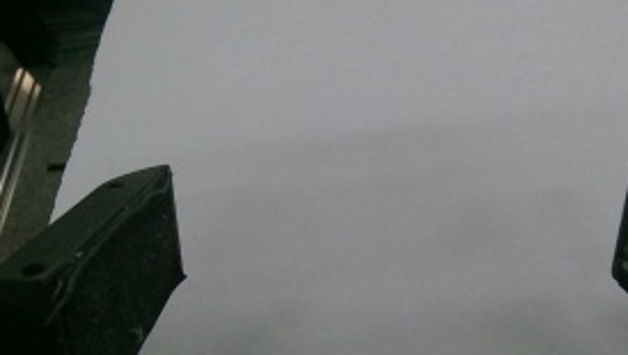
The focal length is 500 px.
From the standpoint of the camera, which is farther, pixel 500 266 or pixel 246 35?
pixel 246 35

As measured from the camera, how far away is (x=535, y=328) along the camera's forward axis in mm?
130

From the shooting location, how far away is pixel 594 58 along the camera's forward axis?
0.608 feet

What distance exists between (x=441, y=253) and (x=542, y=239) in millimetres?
30

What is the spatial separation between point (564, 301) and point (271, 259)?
8.6 cm

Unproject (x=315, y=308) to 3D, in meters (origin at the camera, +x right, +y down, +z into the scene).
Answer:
(0.001, 0.038, 0.145)

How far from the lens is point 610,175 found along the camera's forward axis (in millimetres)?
154

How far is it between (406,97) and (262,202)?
6.8 centimetres

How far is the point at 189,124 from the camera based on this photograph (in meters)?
0.20

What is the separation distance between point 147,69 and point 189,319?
0.394 feet

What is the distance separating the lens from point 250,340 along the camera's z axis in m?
0.14

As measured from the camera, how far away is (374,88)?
0.638 ft

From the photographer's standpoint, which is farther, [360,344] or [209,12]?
[209,12]

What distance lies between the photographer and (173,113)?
0.670ft

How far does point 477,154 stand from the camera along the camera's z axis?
168 millimetres

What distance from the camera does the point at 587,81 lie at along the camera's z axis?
0.588 feet

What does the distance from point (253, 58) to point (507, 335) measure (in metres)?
0.15

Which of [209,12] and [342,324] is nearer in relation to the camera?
[342,324]

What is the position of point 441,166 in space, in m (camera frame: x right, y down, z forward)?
(0.044, -0.004, 0.168)

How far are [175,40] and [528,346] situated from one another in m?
0.19

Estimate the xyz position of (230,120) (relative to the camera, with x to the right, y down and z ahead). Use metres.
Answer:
(-0.032, -0.022, 0.197)
